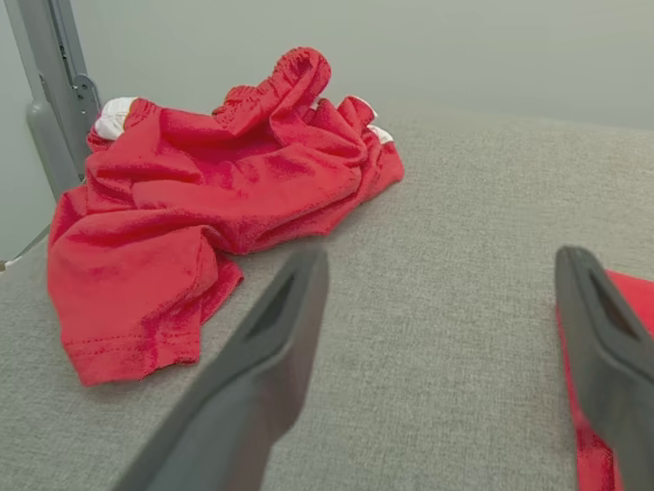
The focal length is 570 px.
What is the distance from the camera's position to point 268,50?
32.83 inches

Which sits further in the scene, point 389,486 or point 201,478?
point 389,486

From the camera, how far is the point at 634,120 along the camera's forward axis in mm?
734

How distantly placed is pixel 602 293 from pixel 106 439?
21.3 centimetres

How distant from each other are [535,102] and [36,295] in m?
0.665

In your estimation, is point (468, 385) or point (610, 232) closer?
point (468, 385)

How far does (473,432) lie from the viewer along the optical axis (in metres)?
0.223

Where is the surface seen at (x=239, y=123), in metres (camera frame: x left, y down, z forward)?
(0.056, -0.080, 0.383)

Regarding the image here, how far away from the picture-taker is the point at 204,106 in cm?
91.3

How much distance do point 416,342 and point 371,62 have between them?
62.0 centimetres

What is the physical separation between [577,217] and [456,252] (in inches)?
3.44

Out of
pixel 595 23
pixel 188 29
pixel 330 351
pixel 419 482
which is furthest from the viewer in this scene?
pixel 188 29

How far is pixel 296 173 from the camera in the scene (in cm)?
32.7

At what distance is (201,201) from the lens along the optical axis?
307 millimetres

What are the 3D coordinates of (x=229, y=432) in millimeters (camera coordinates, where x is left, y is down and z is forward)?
(12, 23, 73)

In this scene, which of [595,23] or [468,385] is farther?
[595,23]

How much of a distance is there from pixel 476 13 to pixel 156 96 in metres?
0.505

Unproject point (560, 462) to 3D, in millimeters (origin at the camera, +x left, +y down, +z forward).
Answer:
(-90, 84, 210)

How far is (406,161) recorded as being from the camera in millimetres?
403

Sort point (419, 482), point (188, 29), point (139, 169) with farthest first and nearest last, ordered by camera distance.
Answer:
point (188, 29)
point (139, 169)
point (419, 482)

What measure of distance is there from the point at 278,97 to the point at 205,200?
10.7cm

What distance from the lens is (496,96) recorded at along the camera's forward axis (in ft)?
2.541

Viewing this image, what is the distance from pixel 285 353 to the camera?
82mm
